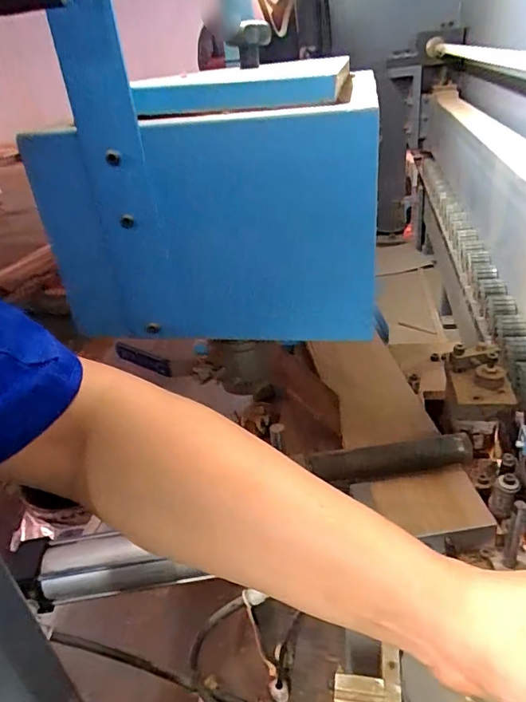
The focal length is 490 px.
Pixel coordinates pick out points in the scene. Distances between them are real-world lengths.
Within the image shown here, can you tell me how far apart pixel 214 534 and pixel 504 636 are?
5.97 inches

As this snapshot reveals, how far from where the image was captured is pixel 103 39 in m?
0.342

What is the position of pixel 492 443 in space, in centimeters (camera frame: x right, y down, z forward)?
(25.9, 10.4, 55.8)

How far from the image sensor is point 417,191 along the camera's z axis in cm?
152.6

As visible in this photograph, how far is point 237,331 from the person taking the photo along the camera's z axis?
44.6 centimetres

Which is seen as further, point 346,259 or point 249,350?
point 249,350

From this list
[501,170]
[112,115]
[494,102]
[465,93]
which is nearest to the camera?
[112,115]

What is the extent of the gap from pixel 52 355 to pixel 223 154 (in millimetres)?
192

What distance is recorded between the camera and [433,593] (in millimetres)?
247

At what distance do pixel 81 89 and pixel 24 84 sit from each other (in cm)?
24.9

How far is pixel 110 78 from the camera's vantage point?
35.6 cm

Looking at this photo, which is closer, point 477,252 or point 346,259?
point 346,259

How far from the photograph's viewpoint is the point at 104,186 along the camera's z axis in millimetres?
401

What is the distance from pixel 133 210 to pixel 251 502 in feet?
0.841

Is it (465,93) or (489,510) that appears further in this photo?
(465,93)

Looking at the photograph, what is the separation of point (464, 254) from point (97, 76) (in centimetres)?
73.7

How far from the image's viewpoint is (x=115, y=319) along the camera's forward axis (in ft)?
1.502

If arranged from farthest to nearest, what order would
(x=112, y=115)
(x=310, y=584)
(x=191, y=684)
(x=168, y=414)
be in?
(x=191, y=684) → (x=112, y=115) → (x=168, y=414) → (x=310, y=584)

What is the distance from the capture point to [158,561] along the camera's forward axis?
1.454 ft

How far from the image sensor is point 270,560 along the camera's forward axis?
279 millimetres

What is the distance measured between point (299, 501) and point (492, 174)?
67.2cm

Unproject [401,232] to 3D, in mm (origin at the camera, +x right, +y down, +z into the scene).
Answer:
(468, -401, 1674)

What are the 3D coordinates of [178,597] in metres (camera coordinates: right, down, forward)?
(-0.120, 0.350, 0.700)
